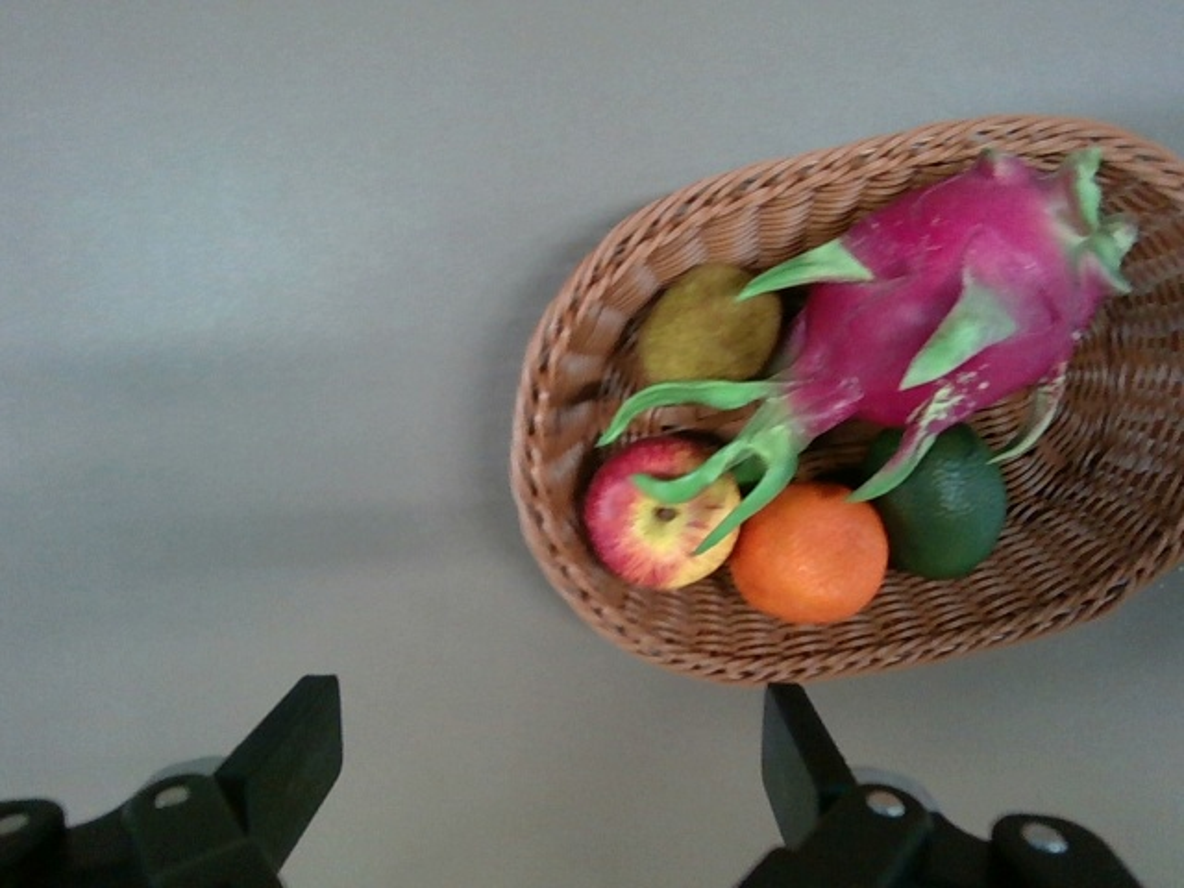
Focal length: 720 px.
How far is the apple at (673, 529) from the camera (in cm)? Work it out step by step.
Physical span ≈ 6.8 cm
Opposite edges: (620, 449), (704, 576)
Span in the image = √((704 - 620)² + (576 - 449)²) = 152 px
Distance from the camera = focal length × physical span / span in the image = 720 × 6.8 / 152 = 32.2 cm
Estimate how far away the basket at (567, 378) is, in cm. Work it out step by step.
Physical span ≈ 24.7 cm
Opposite edges: (818, 150), (902, 666)
Span in the image = √((902 - 818)² + (666 - 150)²) = 523 px
Distance from the camera = focal length × physical span / span in the image = 720 × 24.7 / 523 = 34.0 cm
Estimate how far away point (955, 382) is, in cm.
27.8
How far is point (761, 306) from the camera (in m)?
0.319
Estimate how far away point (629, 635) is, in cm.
34.5
